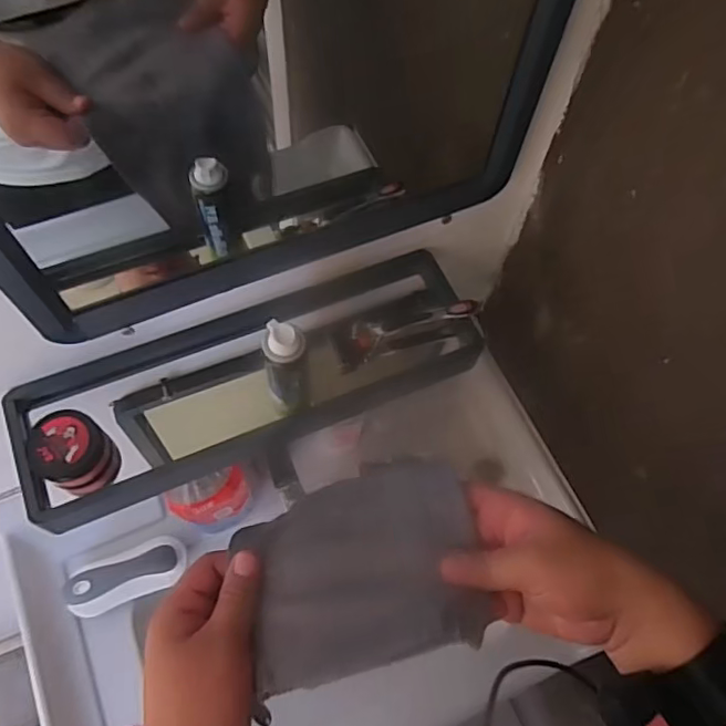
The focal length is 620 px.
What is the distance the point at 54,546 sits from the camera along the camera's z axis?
710 millimetres

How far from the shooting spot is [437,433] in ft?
2.687

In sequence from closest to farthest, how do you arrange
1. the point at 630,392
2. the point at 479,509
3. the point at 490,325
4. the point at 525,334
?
the point at 479,509 < the point at 630,392 < the point at 525,334 < the point at 490,325

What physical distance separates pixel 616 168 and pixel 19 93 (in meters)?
0.521

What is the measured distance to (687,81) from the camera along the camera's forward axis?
395mm

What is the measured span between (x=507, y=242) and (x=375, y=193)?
0.161m

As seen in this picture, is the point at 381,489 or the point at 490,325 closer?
the point at 381,489

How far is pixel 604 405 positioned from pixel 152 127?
534 mm

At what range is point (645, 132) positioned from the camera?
1.452ft

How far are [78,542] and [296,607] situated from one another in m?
0.465

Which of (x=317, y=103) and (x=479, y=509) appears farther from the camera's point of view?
(x=317, y=103)

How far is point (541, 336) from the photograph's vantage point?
0.693m

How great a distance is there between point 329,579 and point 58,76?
1.692 feet

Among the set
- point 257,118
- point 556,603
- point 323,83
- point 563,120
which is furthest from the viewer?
point 323,83

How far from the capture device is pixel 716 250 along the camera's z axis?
0.423 m

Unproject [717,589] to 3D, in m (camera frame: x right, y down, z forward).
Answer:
(0.322, 0.206, 0.559)

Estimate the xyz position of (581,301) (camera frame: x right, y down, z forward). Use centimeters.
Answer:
(21.1, -5.9, 59.4)

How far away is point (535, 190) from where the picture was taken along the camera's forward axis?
603mm

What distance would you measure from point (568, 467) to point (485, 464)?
0.346 ft

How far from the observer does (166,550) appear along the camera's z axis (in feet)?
2.273

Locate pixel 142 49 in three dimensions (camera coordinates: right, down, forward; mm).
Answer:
(-212, -301, 590)

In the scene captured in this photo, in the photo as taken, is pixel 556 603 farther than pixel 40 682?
No

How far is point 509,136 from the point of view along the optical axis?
49.5cm
